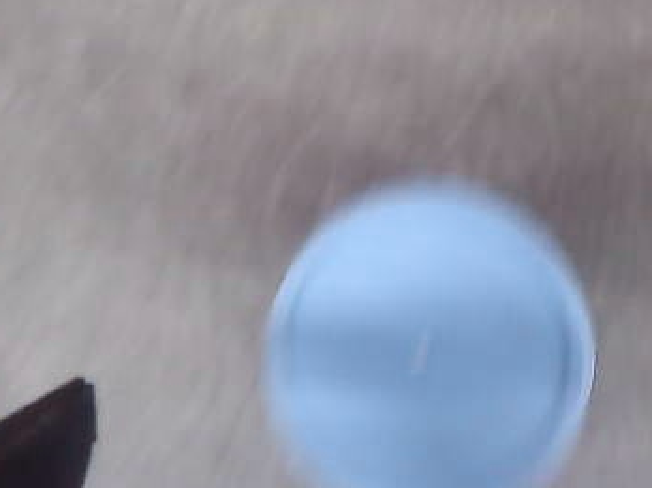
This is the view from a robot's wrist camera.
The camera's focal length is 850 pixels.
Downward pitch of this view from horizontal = 78°
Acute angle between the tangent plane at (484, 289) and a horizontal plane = 1°
